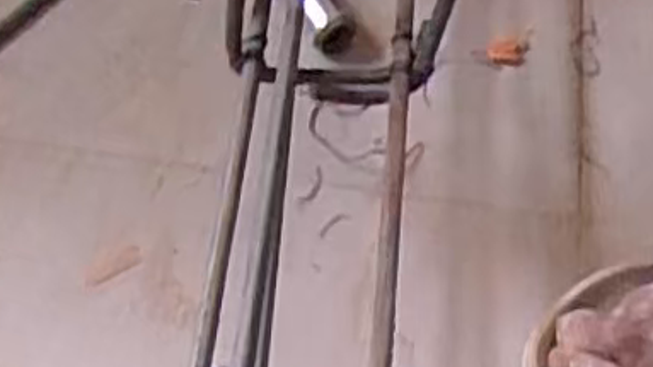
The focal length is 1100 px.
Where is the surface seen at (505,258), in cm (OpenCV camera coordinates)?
(8.4, 3.5, 52.4)

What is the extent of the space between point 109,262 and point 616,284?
0.754 feet

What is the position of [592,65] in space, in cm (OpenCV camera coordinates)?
(14.0, -6.2, 59.3)

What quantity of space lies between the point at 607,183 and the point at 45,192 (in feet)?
0.91

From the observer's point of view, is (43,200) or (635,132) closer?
(43,200)

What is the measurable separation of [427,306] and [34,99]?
8.83 inches

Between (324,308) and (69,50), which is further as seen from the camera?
(69,50)

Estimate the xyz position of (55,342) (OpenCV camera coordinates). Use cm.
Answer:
(-12.2, 7.1, 48.7)

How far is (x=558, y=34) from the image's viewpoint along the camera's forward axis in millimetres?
604

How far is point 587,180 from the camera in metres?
0.55

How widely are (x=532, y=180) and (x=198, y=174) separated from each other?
16.3cm

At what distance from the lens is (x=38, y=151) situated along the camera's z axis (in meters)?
0.54

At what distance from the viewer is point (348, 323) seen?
0.52 m

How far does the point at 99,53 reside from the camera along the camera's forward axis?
57.8cm

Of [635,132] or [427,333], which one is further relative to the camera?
[635,132]

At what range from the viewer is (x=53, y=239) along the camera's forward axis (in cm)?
51.4

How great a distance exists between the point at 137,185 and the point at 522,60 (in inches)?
8.52

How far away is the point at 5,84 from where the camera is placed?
55.9 cm

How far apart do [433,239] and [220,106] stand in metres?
0.13

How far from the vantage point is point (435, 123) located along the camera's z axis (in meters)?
0.55

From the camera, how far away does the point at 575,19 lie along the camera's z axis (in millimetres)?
604
